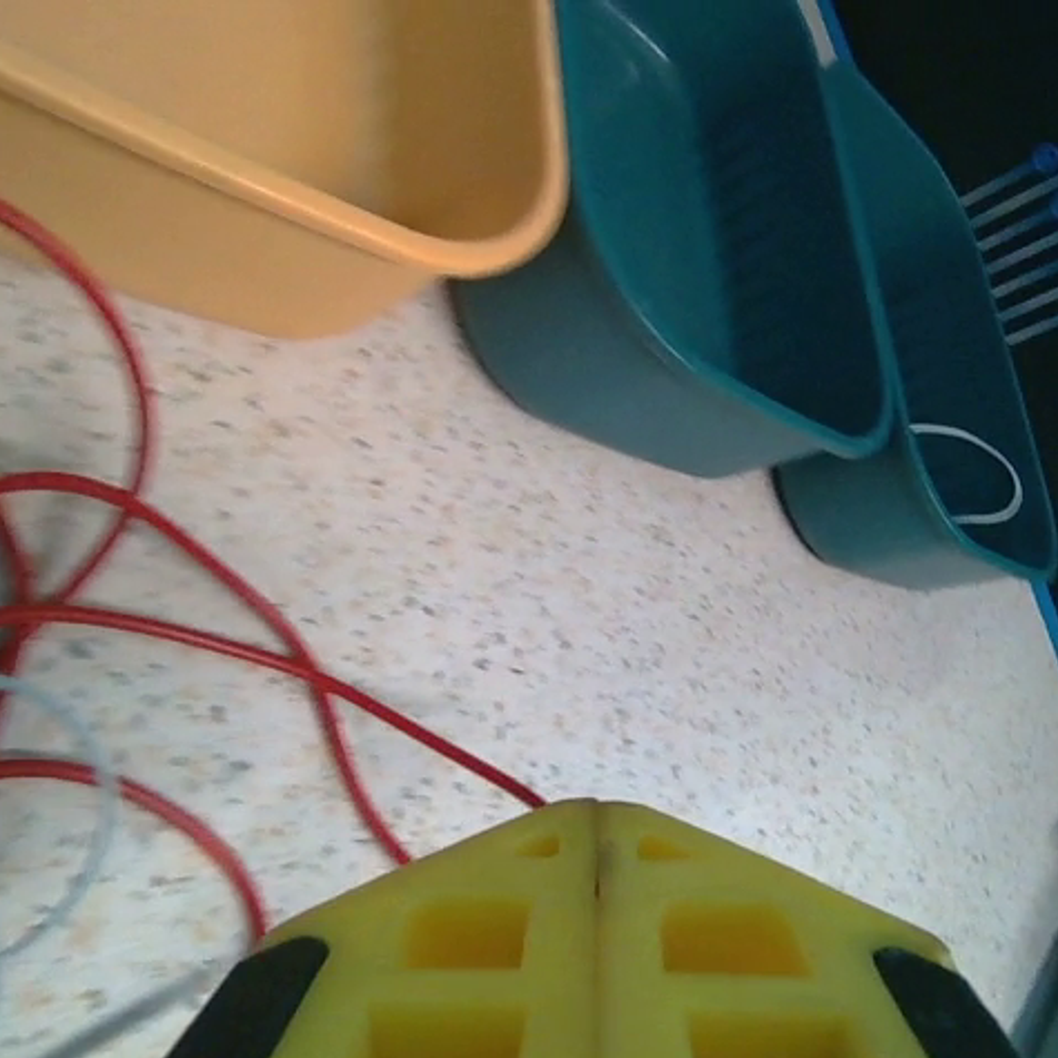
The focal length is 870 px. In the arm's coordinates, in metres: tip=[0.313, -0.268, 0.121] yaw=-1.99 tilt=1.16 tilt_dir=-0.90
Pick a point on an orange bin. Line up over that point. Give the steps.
Orange bin: at (326, 128)
Spot straight below the gripper: (178, 898)
Gap right in the picture ~ -0.008 m (measured in the arm's xy plane; from this camera angle, the point appears right of the landing spot)
Gap up in the picture ~ 0.197 m
Picture right, in the arm's axes = (cos(yaw), sin(yaw)) = (cos(-1.99), sin(-1.99)) = (-0.407, -0.913)
Picture up, in the arm's axes = (-sin(yaw), cos(yaw)) = (0.913, -0.407)
Move = gap right * picture right + gap up * picture up = -0.008 * (-0.407, -0.913) + 0.197 * (0.913, -0.407) = (0.183, -0.073) m
Target = tip + move = (0.313, -0.268) + (0.183, -0.073) = (0.496, -0.341) m
Length of the move = sqrt(0.183**2 + (-0.073)**2) = 0.197 m
Lined up before the move (within 0.02 m)? 0.197 >= 0.02, so no
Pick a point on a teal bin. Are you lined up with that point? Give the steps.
Teal bin: at (747, 257)
Spot straight below the gripper: (178, 898)
Gap right in the picture ~ 0.170 m
Gap up in the picture ~ 0.261 m
Picture right, in the arm's axes = (cos(yaw), sin(yaw)) = (cos(-1.99), sin(-1.99)) = (-0.407, -0.913)
Picture up, in the arm's axes = (-sin(yaw), cos(yaw)) = (0.913, -0.407)
Move = gap right * picture right + gap up * picture up = 0.170 * (-0.407, -0.913) + 0.261 * (0.913, -0.407) = (0.169, -0.261) m
Target = tip + move = (0.313, -0.268) + (0.169, -0.261) = (0.482, -0.529) m
Length of the move = sqrt(0.169**2 + (-0.261)**2) = 0.311 m
Lined up (within 0.02 m)? 0.311 >= 0.02, so no
